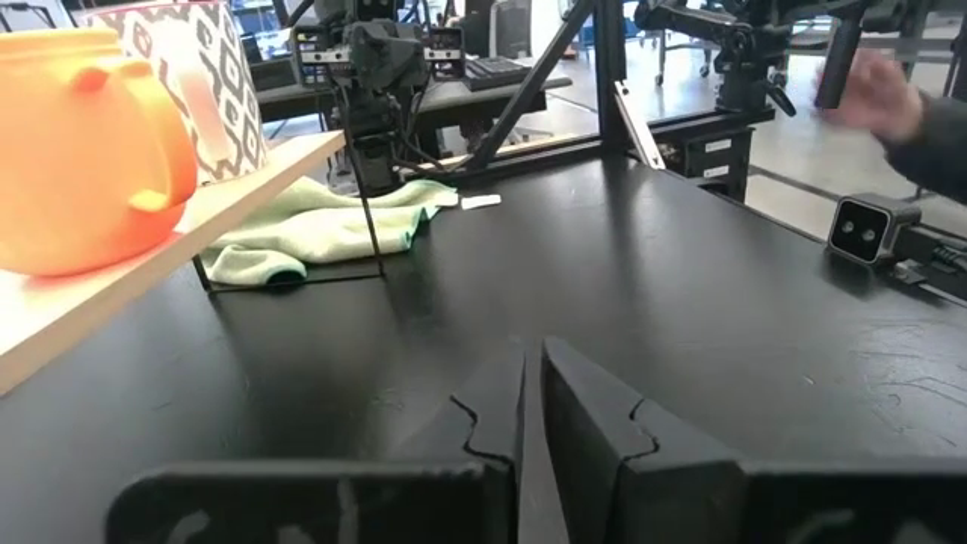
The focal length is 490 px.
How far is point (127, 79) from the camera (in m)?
0.18
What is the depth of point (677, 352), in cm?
32.9
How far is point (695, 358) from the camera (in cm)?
32.1
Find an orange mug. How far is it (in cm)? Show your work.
Position in the image: (98, 171)
Endpoints: (98, 29), (98, 266)
Span in pixels = 266 - 29 = 237 px
Actual span ≈ 9.6 cm
Depth = focal length · actual span / span in pixels = 490 · 9.6 / 237 = 19.8 cm
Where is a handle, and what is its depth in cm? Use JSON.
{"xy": [148, 201], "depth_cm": 20.4}
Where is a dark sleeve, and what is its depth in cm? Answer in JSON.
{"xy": [928, 159], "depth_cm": 49.3}
